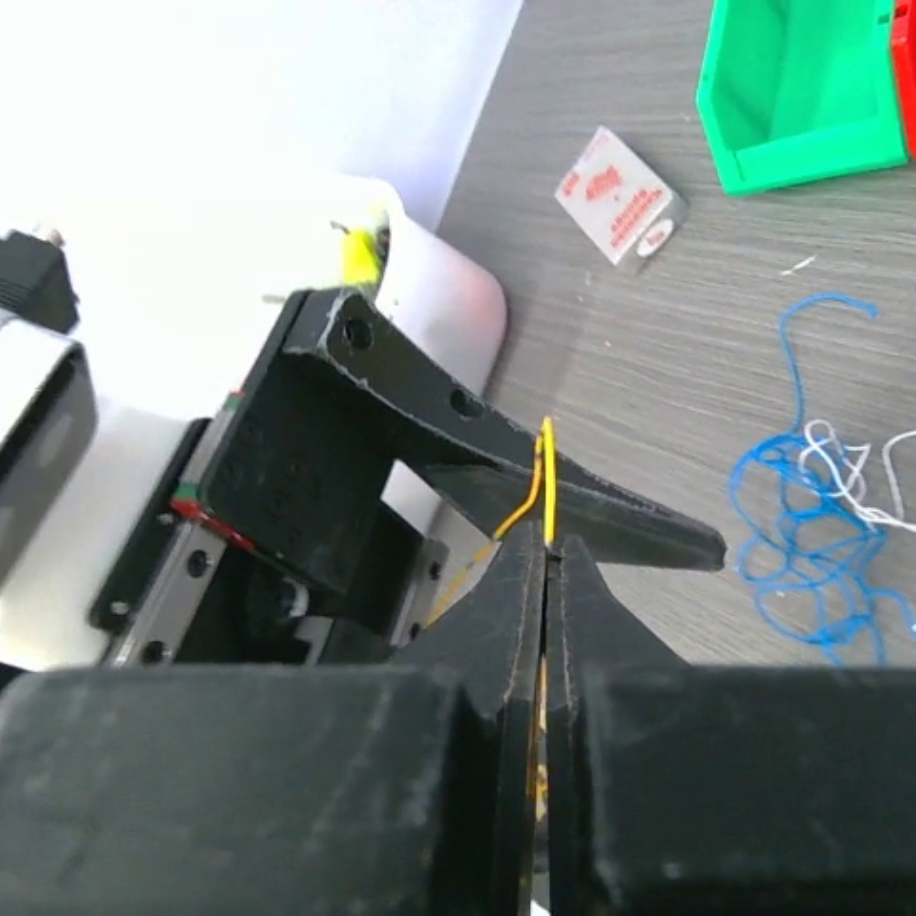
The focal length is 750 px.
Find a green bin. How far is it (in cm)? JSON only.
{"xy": [796, 94], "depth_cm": 51.7}
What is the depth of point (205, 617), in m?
0.17
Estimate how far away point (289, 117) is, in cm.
71.9
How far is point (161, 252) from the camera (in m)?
0.69
